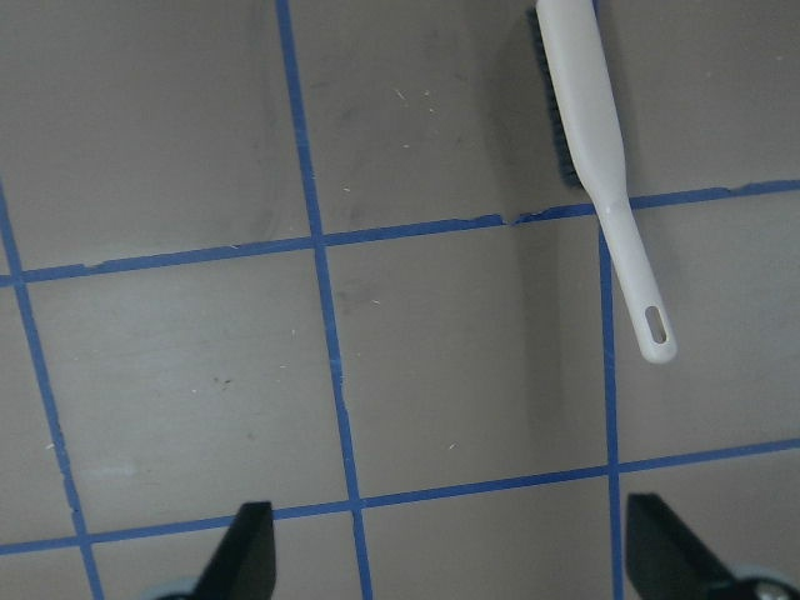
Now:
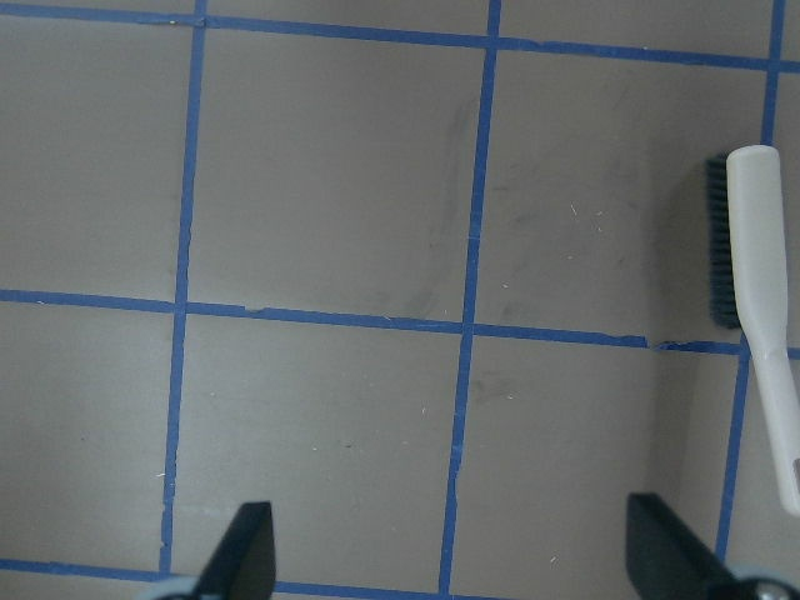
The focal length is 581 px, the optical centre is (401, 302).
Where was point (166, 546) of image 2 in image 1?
[76, 511]
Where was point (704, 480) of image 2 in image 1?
[583, 343]
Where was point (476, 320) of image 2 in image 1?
[325, 231]
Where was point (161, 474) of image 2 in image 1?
[50, 445]
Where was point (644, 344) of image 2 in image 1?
[500, 221]
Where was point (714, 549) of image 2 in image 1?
[605, 408]
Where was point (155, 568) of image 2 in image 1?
[72, 533]
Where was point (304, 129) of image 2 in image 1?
[92, 61]
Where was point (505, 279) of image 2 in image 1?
[345, 182]
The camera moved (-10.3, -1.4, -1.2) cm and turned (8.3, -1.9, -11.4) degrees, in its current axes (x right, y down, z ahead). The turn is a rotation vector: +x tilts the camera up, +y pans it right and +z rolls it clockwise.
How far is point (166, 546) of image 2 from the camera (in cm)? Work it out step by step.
In image 1: (76, 511)
Lens distortion: small
With the camera's turn undone = (76, 511) rotated by (-8.3, 1.9, 11.4) degrees = (39, 535)
Disparity in x = 39 − 166 = -127 px
Pixels from centre = 39 − 401 = -362 px
Depth = (focal length × move right − pixels from centre × move ahead) ÷ disparity = (581 × (-10.3) − (-362) × (-1.2)) ÷ (-127) = (-5984.3 − 434.4) ÷ (-127) = -6418.7 ÷ (-127) = 50.5 cm
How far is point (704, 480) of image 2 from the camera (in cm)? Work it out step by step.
In image 1: (583, 343)
Lens distortion: small
With the camera's turn undone = (583, 343) rotated by (-8.3, 1.9, 11.4) degrees = (589, 468)
Disparity in x = 589 − 704 = -115 px
Pixels from centre = 589 − 401 = 188 px
Depth = (focal length × move right − pixels from centre × move ahead) ÷ disparity = (581 × (-10.3) − 188 × (-1.2)) ÷ (-115) = (-5984.3 − (-225.6)) ÷ (-115) = -5758.7 ÷ (-115) = 50.1 cm
